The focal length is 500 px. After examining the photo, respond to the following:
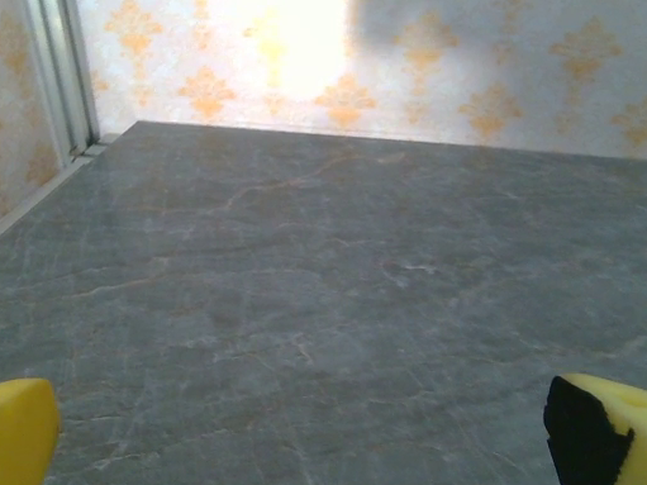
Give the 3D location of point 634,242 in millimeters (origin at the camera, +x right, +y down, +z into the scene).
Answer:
(221, 0, 367)

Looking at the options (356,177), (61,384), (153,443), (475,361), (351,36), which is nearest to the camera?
(153,443)

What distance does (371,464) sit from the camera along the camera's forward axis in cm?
21.5

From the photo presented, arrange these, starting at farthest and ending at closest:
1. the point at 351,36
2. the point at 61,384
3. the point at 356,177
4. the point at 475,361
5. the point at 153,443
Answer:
the point at 351,36 → the point at 356,177 → the point at 475,361 → the point at 61,384 → the point at 153,443

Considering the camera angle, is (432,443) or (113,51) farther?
(113,51)

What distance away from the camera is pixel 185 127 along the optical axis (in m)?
0.513

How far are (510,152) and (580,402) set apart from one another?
0.446 m

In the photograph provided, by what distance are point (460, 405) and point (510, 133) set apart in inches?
13.37

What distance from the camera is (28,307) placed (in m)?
0.280

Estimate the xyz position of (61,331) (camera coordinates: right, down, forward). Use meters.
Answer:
(-0.144, 0.049, 0.265)

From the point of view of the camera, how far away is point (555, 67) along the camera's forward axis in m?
0.464

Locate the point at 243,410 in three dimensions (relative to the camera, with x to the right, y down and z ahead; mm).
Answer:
(-37, 78, 233)

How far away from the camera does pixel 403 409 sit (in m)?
0.238

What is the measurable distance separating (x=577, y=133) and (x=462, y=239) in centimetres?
22.6

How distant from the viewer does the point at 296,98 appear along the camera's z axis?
1.640 feet

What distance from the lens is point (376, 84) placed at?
486 millimetres

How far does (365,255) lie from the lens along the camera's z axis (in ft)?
1.113

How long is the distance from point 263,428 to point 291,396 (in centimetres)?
2.1

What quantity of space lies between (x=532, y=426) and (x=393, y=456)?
6.7 cm

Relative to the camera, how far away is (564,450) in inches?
3.66

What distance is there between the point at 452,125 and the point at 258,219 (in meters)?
0.241

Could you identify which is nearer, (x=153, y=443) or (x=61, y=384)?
(x=153, y=443)

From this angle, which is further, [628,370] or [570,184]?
[570,184]
